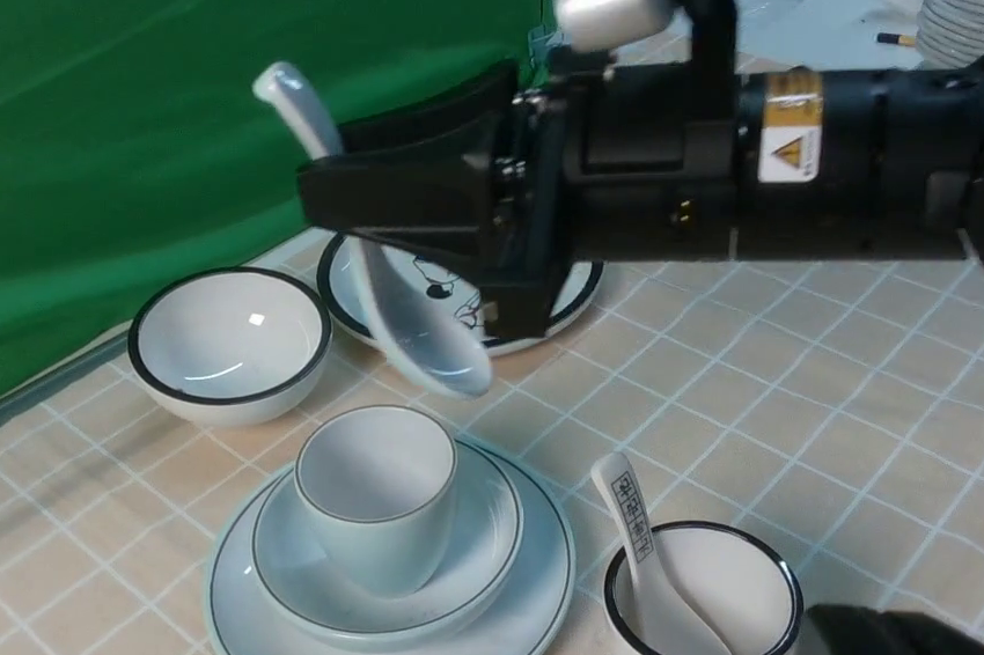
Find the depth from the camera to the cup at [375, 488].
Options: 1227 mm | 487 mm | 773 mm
487 mm
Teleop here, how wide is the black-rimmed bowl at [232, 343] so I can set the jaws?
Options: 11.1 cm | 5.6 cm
11.1 cm
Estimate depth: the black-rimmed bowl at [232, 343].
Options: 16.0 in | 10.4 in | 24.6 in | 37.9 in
24.6 in
